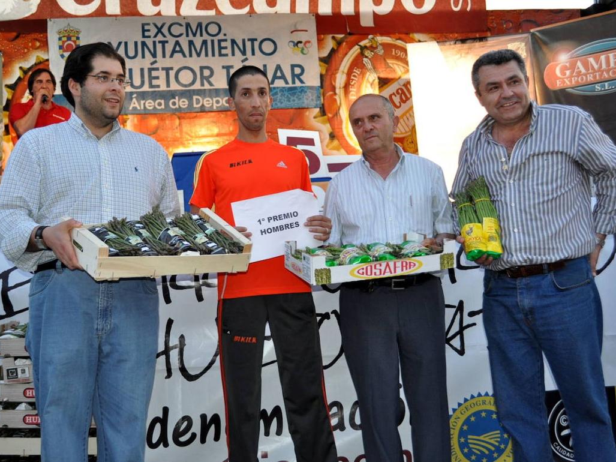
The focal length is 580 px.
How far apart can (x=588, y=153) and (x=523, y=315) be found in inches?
30.0

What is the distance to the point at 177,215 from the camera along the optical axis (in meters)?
2.56

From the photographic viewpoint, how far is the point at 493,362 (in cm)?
273

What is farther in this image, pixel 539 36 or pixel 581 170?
pixel 539 36

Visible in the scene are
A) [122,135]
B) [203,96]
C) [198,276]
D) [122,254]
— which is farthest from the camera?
[203,96]

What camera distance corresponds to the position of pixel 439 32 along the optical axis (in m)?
7.06

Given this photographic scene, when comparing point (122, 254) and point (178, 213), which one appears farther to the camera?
point (178, 213)

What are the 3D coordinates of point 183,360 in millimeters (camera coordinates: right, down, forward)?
(-719, 745, 3333)

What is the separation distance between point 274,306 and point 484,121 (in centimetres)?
135

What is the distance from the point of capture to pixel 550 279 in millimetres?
2559

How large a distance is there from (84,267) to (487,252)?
1.61 metres

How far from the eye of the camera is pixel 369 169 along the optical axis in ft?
9.76

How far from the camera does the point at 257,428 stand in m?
2.87

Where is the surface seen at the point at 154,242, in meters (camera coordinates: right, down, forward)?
(-0.54, 0.04, 2.04)

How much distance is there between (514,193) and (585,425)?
1.04 m

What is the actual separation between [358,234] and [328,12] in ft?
14.5

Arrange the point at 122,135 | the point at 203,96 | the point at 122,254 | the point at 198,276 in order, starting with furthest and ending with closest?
1. the point at 203,96
2. the point at 198,276
3. the point at 122,135
4. the point at 122,254

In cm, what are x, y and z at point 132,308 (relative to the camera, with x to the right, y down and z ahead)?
(-68, 30, 224)

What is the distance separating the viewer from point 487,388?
3496 mm

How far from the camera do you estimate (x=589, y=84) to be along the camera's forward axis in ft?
21.7

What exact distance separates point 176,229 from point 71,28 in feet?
16.2

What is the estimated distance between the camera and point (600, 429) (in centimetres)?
253
